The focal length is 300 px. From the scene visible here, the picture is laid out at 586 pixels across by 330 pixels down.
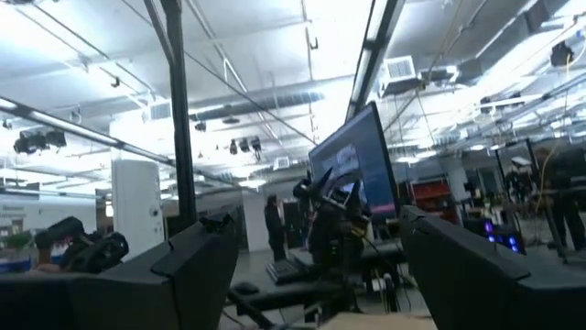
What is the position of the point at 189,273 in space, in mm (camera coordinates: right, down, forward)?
(-23, 24, 66)

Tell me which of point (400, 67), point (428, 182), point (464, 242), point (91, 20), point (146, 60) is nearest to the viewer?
point (464, 242)

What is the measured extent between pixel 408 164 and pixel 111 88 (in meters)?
4.407

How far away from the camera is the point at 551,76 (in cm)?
470.8

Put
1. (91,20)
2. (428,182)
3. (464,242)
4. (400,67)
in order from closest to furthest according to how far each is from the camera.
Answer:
(464,242) → (91,20) → (400,67) → (428,182)

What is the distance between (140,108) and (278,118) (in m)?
1.978

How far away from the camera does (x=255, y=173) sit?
4924mm

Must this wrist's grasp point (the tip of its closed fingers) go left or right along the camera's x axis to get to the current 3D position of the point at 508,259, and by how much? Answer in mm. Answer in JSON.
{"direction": "right", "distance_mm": 37}

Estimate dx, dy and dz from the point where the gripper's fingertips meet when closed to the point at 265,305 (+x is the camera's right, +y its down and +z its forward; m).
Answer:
(-0.105, 0.469, 0.929)

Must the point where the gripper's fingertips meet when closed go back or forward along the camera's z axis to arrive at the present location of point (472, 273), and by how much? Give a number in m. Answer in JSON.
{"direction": "back", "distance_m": 0.040}

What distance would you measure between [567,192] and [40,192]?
7.516 metres

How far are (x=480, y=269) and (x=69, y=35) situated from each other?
345.4cm

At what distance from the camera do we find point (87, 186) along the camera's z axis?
4517 mm

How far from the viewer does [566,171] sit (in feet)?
13.767

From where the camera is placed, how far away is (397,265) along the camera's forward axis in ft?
3.779

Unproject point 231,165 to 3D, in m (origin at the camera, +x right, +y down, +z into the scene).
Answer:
(-0.995, -0.015, 4.799)

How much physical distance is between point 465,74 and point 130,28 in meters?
4.147

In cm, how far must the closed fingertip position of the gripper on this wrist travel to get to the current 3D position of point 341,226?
59.2

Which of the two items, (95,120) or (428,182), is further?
(428,182)

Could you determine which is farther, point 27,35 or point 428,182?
point 428,182

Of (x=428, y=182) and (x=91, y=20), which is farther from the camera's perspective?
(x=428, y=182)

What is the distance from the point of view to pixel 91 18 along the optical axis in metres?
2.471

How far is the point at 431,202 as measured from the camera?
4777 millimetres

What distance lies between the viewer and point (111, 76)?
326.3 centimetres

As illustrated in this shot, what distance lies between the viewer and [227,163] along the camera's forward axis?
188.40 inches

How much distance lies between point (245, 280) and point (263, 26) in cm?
261.4

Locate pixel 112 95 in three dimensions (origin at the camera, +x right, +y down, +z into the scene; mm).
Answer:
(-2204, -860, 3600)
